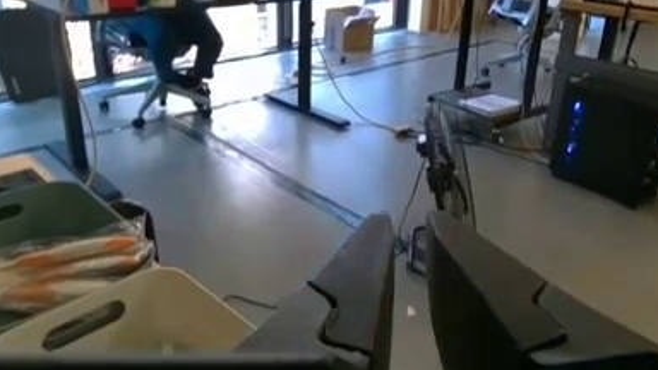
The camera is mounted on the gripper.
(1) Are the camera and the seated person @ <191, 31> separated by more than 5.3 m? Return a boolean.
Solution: False
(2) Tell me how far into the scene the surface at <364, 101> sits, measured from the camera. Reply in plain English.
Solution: The surface at <364, 101> sits 3.63 m from the camera.
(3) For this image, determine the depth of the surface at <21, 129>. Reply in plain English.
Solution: Relative to the camera, the surface at <21, 129> sits at a depth of 3.04 m.
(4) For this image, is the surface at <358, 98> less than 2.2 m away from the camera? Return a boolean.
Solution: False
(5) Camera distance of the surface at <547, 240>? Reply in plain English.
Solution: From the viewpoint of this photo, the surface at <547, 240> is 2.20 m away.
